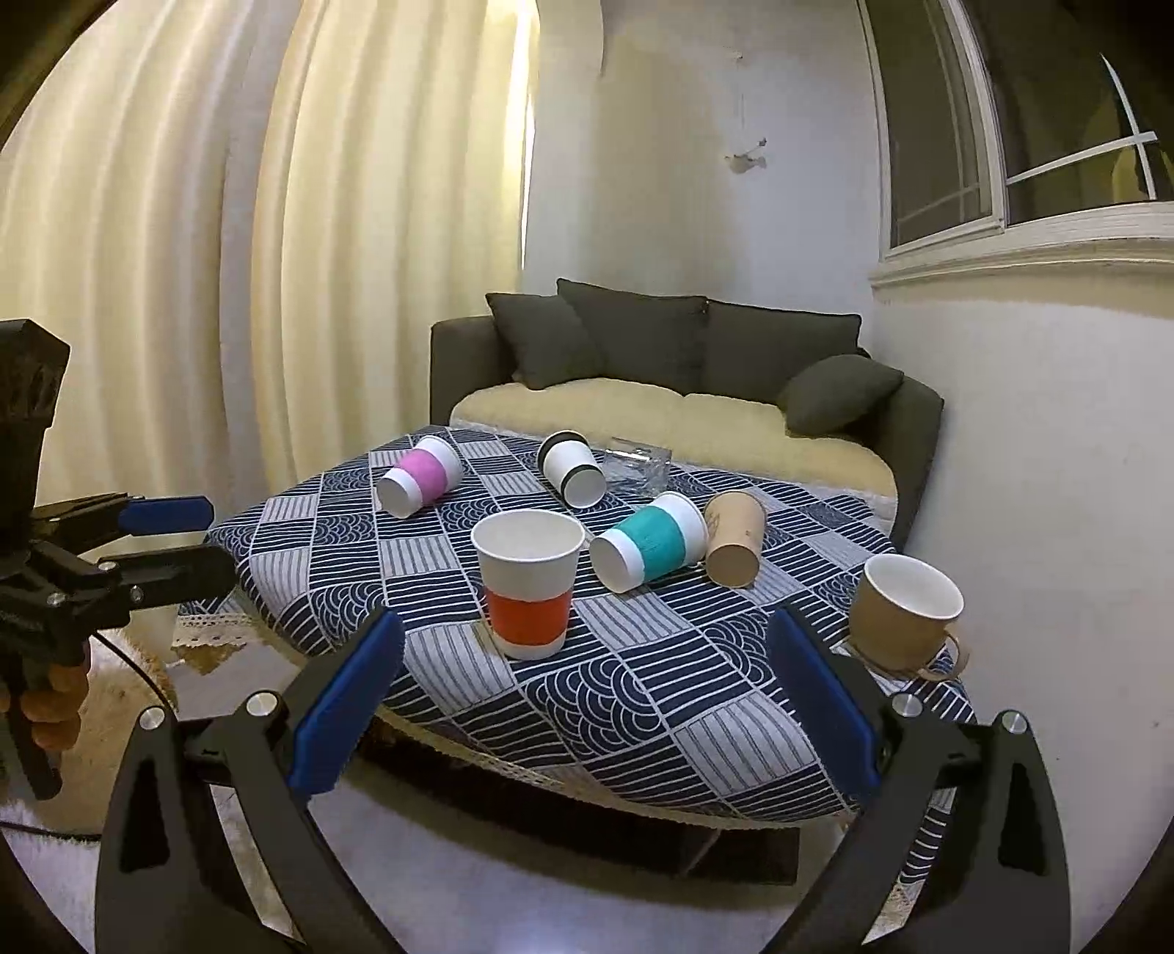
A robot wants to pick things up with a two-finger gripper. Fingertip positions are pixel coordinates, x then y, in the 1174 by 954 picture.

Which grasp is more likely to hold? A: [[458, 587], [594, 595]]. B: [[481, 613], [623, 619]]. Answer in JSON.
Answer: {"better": "A", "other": "slips"}

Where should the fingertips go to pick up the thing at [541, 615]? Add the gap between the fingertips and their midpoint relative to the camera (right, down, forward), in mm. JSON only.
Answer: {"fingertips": [[465, 600], [596, 586]], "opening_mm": 86, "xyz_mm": [-31, 67, 282]}

